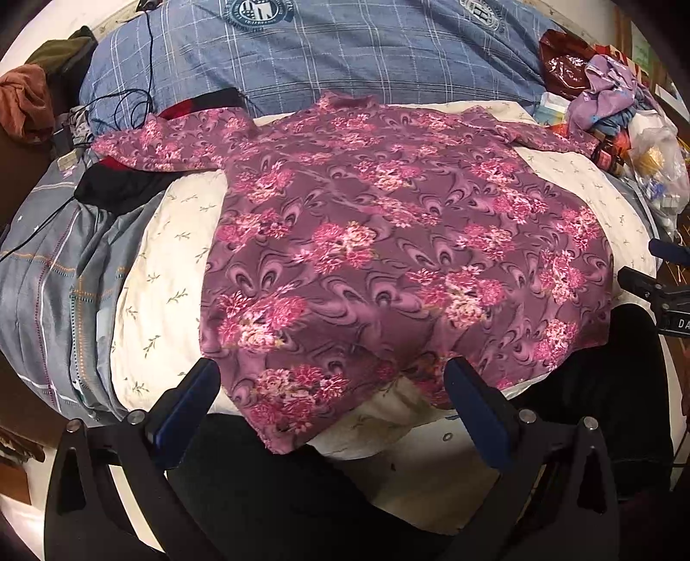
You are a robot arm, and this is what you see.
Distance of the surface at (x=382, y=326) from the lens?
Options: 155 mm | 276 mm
155 mm
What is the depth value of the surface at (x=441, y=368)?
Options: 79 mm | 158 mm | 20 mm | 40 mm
158 mm
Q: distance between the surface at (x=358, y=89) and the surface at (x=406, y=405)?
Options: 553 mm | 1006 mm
553 mm
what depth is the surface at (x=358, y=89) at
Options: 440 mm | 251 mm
440 mm
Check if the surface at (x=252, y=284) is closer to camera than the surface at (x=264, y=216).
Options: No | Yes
Yes
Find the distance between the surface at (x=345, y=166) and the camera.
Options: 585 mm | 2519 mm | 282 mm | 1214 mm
282 mm
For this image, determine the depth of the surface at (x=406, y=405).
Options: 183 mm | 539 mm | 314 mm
183 mm
